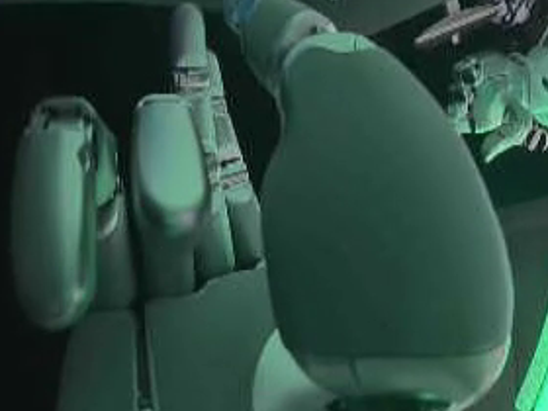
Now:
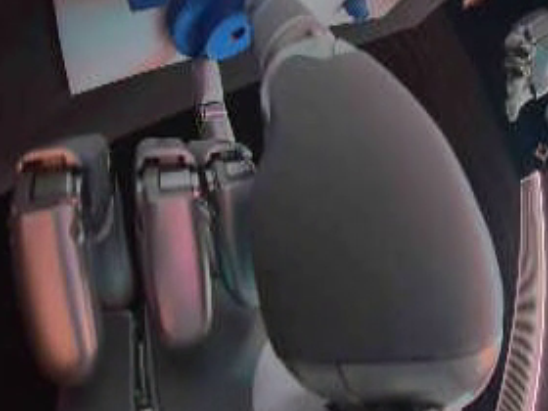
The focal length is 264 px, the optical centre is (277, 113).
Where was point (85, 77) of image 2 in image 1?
out of view
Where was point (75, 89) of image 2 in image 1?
out of view
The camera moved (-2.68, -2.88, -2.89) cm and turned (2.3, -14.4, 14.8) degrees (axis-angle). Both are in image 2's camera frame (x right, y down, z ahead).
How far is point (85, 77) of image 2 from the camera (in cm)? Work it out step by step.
Same point in image 1: out of view, so can't triangulate
Depth by eye ~ 11.8 cm
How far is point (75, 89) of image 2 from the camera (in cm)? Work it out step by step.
Same point in image 1: out of view, so can't triangulate
Depth by eye ~ 11.9 cm
